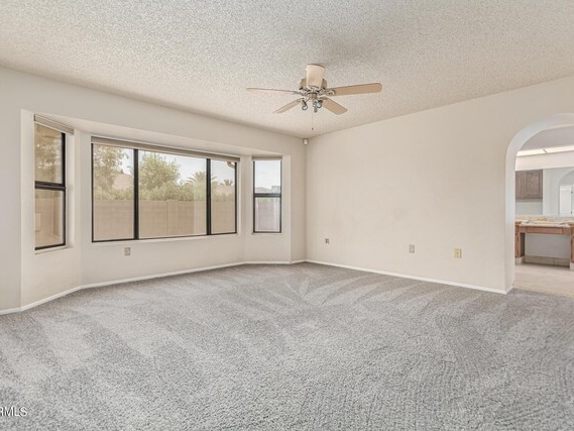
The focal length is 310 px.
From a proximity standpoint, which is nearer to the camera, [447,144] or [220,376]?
[220,376]

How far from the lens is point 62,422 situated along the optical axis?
1.55m

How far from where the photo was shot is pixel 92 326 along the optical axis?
2.83m

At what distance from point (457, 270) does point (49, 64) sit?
5501mm

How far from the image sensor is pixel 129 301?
3.61 metres

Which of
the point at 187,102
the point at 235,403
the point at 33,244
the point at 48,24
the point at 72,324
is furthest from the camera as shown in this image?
the point at 187,102

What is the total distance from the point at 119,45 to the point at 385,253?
4534 millimetres

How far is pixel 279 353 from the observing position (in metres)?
2.33

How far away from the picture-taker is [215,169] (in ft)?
18.8

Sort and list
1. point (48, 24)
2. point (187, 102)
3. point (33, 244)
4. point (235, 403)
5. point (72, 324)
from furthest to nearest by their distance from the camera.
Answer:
1. point (187, 102)
2. point (33, 244)
3. point (72, 324)
4. point (48, 24)
5. point (235, 403)

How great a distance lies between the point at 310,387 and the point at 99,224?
12.8 ft

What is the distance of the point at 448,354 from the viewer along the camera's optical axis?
92.1 inches

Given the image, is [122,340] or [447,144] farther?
[447,144]

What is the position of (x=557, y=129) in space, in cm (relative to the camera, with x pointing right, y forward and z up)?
(410, 478, 130)

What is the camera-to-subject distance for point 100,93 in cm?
377

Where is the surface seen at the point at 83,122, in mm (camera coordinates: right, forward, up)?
(-2513, 3723, 1143)

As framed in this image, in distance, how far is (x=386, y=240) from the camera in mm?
5162

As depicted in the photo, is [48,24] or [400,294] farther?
[400,294]

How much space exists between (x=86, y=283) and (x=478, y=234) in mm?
5410

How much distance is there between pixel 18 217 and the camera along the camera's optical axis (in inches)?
126

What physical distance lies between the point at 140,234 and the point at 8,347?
251cm

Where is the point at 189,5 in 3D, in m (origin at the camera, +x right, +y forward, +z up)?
(-0.71, 2.22, 1.53)

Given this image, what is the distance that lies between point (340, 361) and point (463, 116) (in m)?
3.77
